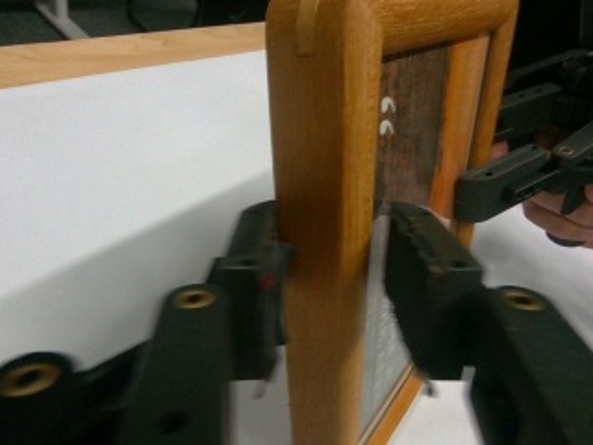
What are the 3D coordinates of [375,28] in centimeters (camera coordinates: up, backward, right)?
(3.6, -7.4, 1.4)

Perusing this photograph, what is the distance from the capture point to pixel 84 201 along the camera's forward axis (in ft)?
0.730

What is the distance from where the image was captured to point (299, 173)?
8.9 cm

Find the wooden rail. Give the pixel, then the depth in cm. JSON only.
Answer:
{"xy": [325, 139], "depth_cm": 8.2}

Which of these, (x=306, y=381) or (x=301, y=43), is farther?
(x=306, y=381)

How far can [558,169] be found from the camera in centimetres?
16.7

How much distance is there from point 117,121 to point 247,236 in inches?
9.23

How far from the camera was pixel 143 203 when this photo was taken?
0.774 ft

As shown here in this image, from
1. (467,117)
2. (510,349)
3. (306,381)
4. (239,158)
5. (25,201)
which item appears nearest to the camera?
(510,349)

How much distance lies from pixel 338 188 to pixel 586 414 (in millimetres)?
55

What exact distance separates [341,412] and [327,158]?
75mm

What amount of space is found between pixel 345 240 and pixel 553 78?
0.192 meters

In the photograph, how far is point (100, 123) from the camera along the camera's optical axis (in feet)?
0.890

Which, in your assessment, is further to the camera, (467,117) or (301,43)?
(467,117)

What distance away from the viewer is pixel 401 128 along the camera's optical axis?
10.6 centimetres

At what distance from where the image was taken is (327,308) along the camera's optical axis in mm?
99

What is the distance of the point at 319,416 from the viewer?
12.0cm

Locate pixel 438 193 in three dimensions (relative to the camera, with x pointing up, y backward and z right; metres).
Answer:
(0.011, -0.160, 0.056)
